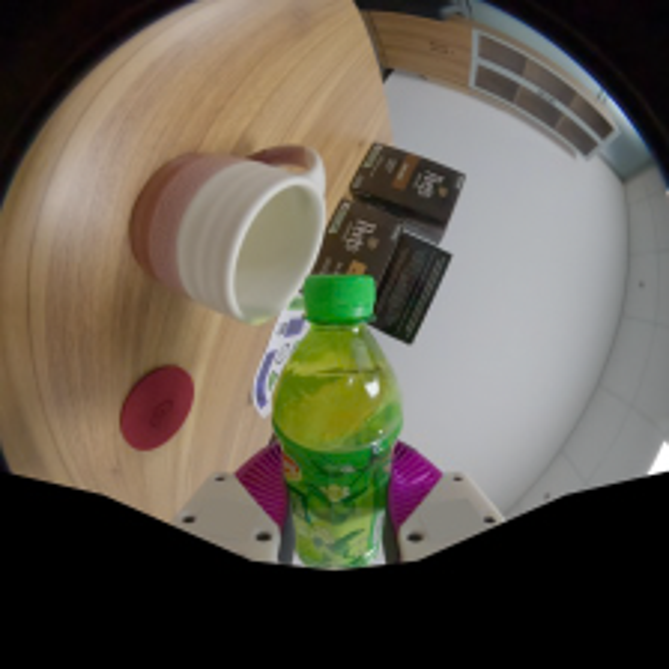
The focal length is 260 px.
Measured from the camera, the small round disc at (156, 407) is 0.171 m away.
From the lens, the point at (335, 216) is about 0.327 m away.
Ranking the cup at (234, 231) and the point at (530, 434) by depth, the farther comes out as the point at (530, 434).
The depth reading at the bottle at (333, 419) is 0.085 m.
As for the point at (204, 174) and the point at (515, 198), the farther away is the point at (515, 198).
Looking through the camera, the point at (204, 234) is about 0.084 m away.
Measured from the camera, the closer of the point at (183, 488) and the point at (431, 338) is the point at (183, 488).
